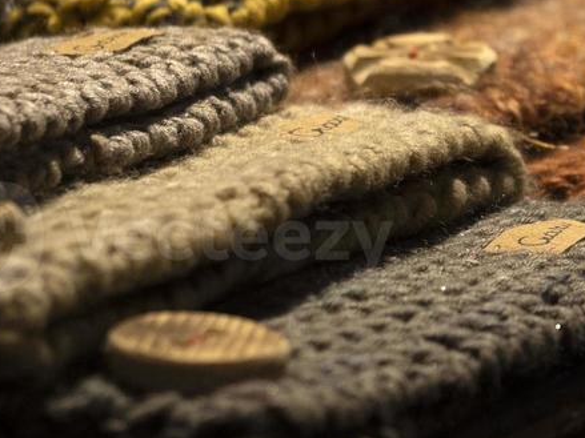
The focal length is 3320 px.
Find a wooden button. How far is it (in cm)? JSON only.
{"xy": [193, 350], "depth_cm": 63.3}
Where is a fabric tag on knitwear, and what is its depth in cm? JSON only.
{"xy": [543, 237], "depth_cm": 69.4}
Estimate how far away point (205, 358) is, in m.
0.632
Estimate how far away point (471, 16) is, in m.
0.792
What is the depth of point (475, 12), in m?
0.794
